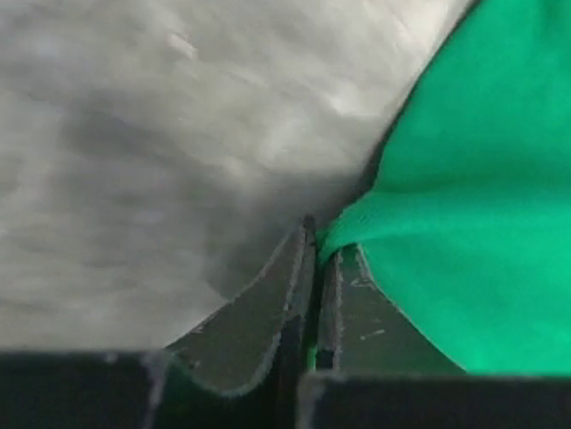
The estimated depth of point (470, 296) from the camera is 20 cm.
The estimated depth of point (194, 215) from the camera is 16 cm.
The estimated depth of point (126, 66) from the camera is 13 cm.
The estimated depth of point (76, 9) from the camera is 13 cm.
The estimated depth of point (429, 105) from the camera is 17 cm.
